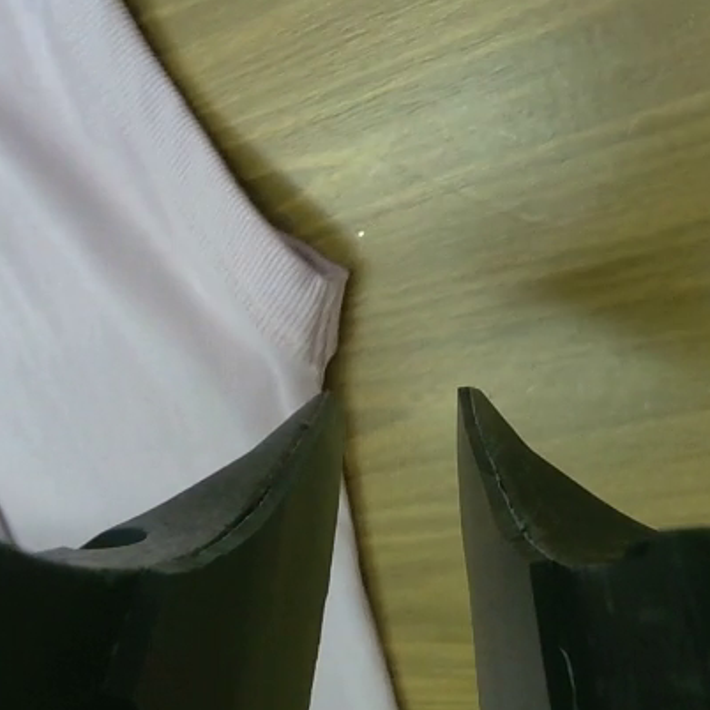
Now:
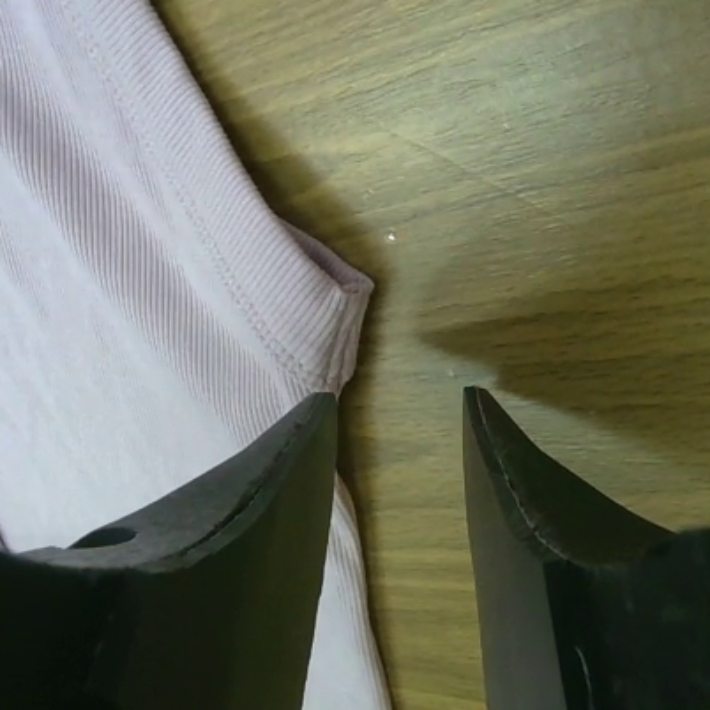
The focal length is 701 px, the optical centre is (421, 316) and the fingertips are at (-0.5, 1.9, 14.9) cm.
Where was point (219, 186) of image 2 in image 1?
[218, 203]
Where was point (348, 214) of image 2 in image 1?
[325, 217]
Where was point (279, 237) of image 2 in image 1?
[268, 239]
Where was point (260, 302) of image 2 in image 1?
[255, 294]
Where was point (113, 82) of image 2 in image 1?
[123, 120]
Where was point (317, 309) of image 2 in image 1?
[302, 296]
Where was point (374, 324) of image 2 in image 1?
[351, 308]
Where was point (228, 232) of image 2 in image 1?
[225, 239]
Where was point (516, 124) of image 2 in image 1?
[454, 134]
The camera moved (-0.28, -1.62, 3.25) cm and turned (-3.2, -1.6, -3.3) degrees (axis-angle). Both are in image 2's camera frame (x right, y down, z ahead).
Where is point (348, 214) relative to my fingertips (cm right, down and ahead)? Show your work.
In image 1: (325, 217)
Lens distortion: small
Without the rotation = (325, 217) rotated by (3.2, 1.6, 3.3) degrees = (351, 172)
Disparity in y = 172 − 214 = -42 px
Pixels from centre = 172 − 316 = -144 px
Depth = (focal length × move down − pixels from centre × move ahead) ÷ disparity = (701 × (-1.62) − (-144) × 3.25) ÷ (-42) = (-1135.62 − (-468)) ÷ (-42) = -667.62 ÷ (-42) = 15.9 cm
Right of the camera = (x − centre x) × depth ÷ focal length = (348 − 421) × 15.9 ÷ 701 = -1.7 cm
Down from the camera = (y − centre y) × depth ÷ focal length = (214 − 316) × 15.9 ÷ 701 = -2.3 cm
Offset = (right, down, depth) − fingertips = (-1.7, -2.3, 15.9) − (-0.5, 1.9, 14.9) = (-1.2, -4.2, 1.0) cm
Between the fingers? no
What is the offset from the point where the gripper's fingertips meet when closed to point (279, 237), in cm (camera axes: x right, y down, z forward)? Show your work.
In image 1: (268, 239)
Lens distortion: small
Without the rotation = (268, 239) rotated by (3.2, 1.6, 3.3) degrees = (293, 191)
Disparity in y = 191 − 237 = -46 px
Pixels from centre = 191 − 316 = -125 px
Depth = (focal length × move down − pixels from centre × move ahead) ÷ disparity = (701 × (-1.62) − (-125) × 3.25) ÷ (-46) = (-1135.62 − (-406.25)) ÷ (-46) = -729.37 ÷ (-46) = 15.9 cm
Right of the camera = (x − centre x) × depth ÷ focal length = (279 − 421) × 15.9 ÷ 701 = -3.2 cm
Down from the camera = (y − centre y) × depth ÷ focal length = (237 − 316) × 15.9 ÷ 701 = -1.8 cm
Offset = (right, down, depth) − fingertips = (-3.2, -1.8, 15.9) − (-0.5, 1.9, 14.9) = (-2.7, -3.7, 1.0) cm
Between the fingers? no
